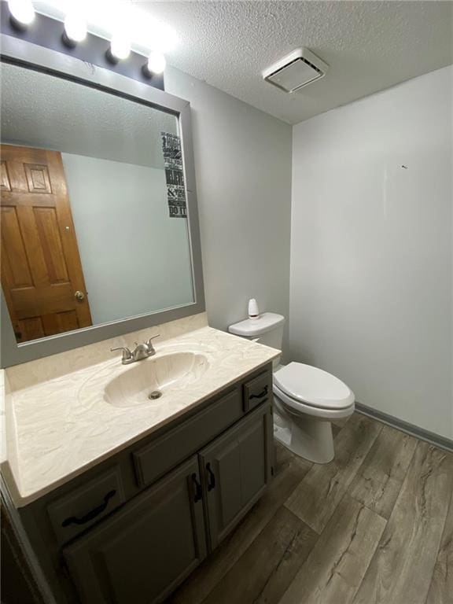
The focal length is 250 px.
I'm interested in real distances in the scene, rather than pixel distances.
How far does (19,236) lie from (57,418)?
66 centimetres

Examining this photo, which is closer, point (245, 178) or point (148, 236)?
point (148, 236)

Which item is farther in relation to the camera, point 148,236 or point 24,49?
point 148,236

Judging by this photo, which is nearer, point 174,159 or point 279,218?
point 174,159

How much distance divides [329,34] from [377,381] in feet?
6.34

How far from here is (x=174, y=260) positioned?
1.37 m

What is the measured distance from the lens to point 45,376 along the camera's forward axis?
3.15 feet

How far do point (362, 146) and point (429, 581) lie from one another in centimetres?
214

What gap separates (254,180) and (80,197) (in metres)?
1.06

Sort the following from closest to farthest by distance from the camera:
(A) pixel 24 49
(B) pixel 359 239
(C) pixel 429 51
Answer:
(A) pixel 24 49
(C) pixel 429 51
(B) pixel 359 239

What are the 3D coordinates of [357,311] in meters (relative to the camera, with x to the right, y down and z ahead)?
(0.93, 0.06, 1.77)

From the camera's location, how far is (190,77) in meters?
1.25

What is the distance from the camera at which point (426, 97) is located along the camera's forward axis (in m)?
1.30

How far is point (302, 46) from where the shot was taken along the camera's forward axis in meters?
1.08

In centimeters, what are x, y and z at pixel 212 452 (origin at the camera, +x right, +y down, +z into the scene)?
(-5, 55, 91)

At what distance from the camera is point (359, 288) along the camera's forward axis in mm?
1728

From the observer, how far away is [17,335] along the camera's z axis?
35.8 inches

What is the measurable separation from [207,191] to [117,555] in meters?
1.53

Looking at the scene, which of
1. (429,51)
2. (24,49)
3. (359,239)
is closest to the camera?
(24,49)

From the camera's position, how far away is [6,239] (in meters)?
0.88

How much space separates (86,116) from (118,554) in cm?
155

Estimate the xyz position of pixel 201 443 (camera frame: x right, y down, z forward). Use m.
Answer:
(-0.09, 0.50, 0.88)

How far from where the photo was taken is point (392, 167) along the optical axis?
1.47m
